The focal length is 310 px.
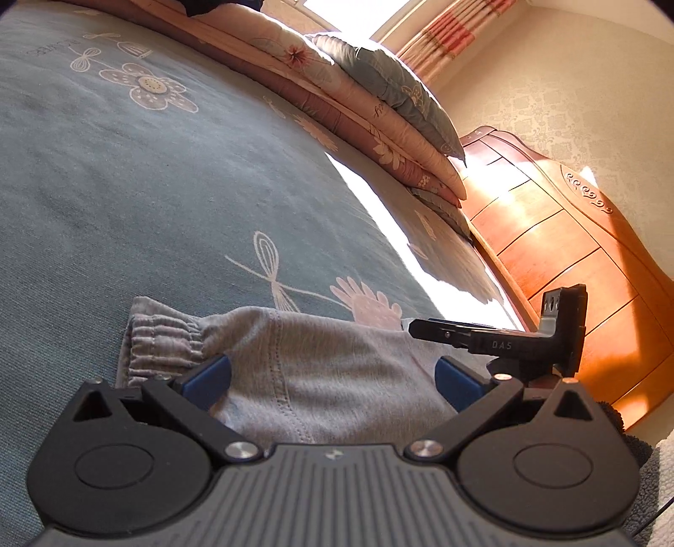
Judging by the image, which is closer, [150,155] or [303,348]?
[303,348]

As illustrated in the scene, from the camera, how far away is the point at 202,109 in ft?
1.32

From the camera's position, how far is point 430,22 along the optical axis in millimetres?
1746

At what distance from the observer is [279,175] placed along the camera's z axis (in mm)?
419

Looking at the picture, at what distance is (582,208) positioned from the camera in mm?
1014

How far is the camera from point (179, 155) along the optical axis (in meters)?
0.28

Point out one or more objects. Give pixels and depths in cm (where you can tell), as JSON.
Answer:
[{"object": "bright window", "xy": [354, 16]}, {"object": "carved wooden headboard", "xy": [568, 235], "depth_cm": 100.8}]

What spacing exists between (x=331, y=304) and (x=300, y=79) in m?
0.81

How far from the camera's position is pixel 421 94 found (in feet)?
3.00

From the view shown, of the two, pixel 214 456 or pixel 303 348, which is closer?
pixel 214 456

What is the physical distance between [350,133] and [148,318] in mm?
982

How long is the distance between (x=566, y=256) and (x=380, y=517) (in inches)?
51.46

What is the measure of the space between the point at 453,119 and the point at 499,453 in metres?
2.50

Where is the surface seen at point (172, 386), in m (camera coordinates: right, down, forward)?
(-0.057, 0.036, 0.096)

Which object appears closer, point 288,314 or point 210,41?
point 288,314

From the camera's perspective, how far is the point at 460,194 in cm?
123.9

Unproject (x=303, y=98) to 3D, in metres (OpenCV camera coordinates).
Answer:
(-0.092, -0.566, 0.837)

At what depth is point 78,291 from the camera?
135 mm
